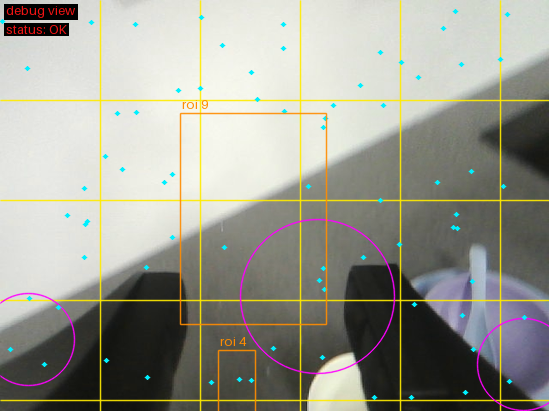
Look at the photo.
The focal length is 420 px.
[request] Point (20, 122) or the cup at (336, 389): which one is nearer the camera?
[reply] cup at (336, 389)
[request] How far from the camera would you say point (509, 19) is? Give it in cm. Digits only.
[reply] 78.6
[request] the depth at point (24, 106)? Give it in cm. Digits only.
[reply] 49.8
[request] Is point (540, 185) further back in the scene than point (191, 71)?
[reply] Yes
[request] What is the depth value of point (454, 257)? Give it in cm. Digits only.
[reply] 59.1
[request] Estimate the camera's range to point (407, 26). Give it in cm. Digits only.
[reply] 68.9
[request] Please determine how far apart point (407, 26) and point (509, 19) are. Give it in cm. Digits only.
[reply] 24.6
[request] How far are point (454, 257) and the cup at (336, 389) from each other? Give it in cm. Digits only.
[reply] 28.9
